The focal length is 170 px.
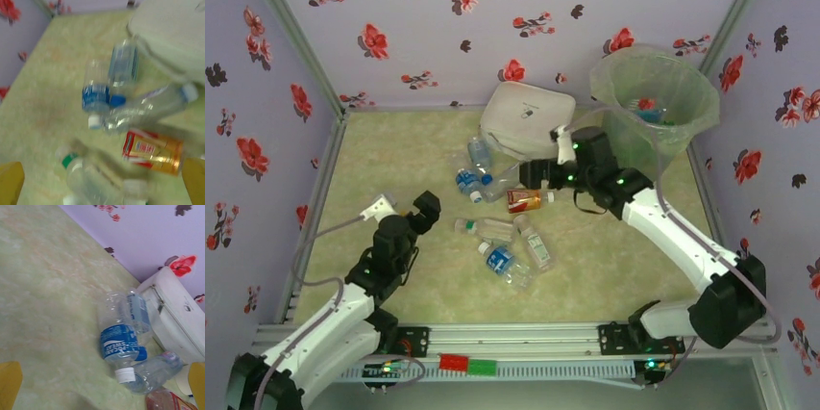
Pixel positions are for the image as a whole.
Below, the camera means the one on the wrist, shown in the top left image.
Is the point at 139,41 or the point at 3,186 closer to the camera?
the point at 3,186

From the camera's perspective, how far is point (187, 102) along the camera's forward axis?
29.3 cm

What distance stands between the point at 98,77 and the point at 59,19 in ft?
1.48

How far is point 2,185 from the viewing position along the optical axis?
74 millimetres

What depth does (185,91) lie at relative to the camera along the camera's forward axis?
288 millimetres

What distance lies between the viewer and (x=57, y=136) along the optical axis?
1.416 ft

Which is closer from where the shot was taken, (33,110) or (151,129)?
(151,129)

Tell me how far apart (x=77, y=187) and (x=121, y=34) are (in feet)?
1.34

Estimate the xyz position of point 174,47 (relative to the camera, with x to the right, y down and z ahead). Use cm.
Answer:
(12.1, -9.3, 28.1)

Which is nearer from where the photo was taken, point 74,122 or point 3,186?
point 3,186

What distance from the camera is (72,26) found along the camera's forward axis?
0.61m

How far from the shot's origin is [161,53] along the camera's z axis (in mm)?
322

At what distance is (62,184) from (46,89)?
29.1 centimetres

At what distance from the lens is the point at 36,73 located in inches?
23.30

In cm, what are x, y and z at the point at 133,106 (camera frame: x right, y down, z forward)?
(5.8, 0.7, 31.1)

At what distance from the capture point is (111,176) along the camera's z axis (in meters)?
0.33

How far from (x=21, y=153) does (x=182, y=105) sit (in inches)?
16.90
